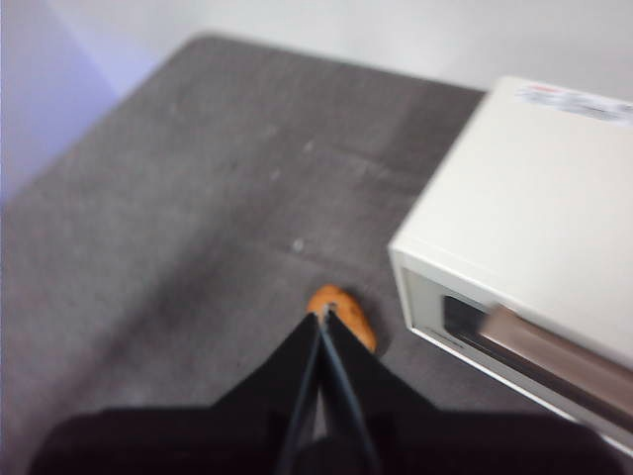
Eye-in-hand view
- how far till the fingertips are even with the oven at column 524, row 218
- 7.4 in.
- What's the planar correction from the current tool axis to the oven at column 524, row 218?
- Right 5.7 in, down 1.2 in.
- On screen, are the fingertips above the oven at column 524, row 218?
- No.
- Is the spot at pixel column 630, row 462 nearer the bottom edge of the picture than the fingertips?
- Yes.
